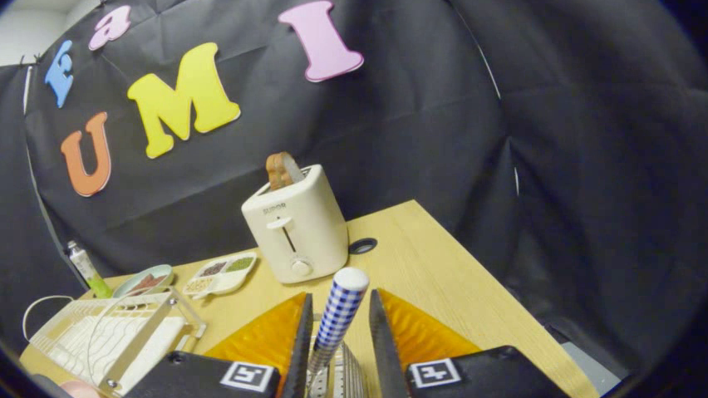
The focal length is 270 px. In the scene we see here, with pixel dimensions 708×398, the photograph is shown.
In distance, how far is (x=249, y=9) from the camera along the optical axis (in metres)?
0.571

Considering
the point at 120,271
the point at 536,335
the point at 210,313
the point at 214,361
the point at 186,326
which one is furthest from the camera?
the point at 120,271

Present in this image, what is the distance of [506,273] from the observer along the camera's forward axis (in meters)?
0.832

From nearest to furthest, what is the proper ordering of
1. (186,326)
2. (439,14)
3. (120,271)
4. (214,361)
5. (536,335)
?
(214,361), (536,335), (186,326), (439,14), (120,271)

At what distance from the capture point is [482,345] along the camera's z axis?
0.186m

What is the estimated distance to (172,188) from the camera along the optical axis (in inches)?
26.11

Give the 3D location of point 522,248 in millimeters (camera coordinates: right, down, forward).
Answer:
(579, 200, 772)

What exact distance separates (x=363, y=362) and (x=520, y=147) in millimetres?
732

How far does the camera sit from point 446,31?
1.966ft

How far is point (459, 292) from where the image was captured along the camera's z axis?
0.909 ft

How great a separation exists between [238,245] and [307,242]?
0.448 m

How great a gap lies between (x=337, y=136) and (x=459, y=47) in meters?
0.478

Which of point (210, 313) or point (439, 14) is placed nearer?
point (210, 313)

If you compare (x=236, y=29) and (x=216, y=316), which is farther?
(x=236, y=29)

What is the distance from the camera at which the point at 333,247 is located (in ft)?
1.308

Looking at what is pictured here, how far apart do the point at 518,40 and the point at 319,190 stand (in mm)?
626

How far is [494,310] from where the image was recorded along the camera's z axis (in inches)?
8.89

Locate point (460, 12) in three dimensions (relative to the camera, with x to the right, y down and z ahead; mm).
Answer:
(336, -637, 562)

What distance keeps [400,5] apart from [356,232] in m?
0.754

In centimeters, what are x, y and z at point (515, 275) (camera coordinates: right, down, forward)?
(58.1, 31.7, 79.4)

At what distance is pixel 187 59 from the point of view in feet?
1.913

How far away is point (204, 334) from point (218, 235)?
0.468 m
